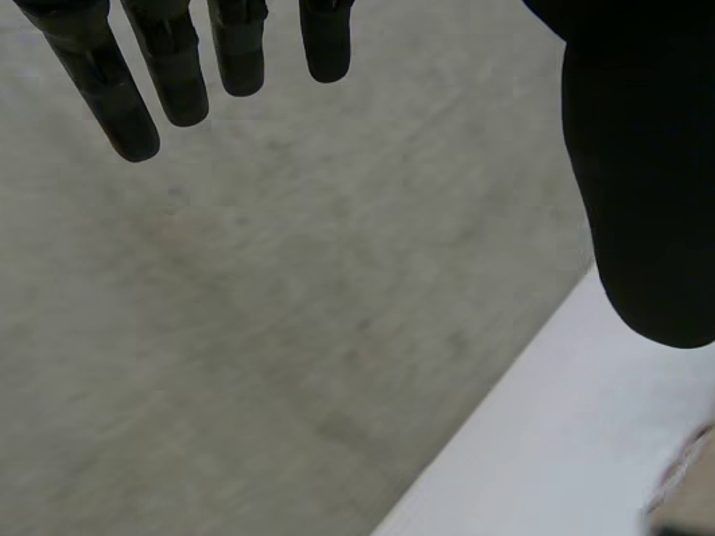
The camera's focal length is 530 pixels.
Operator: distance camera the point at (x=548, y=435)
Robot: 46.9 cm
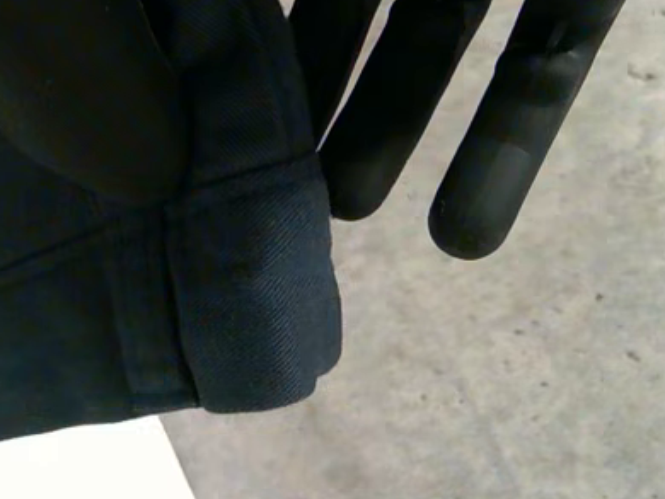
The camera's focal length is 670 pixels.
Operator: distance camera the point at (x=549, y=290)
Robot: 63.4 cm
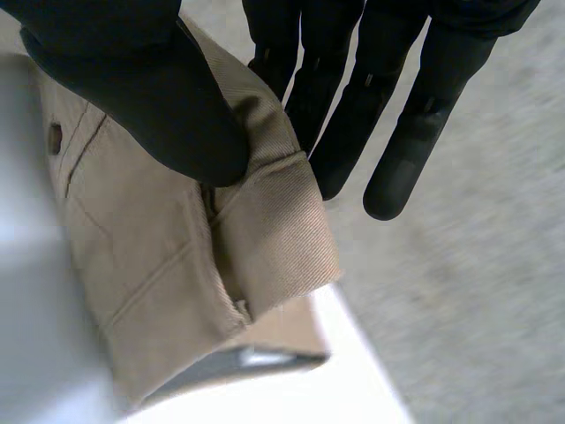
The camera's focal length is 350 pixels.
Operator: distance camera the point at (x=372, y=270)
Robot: 56.5 cm
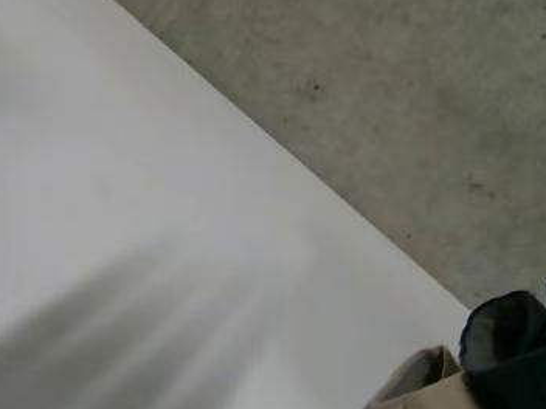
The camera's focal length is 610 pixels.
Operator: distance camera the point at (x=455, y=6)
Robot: 62.2 cm
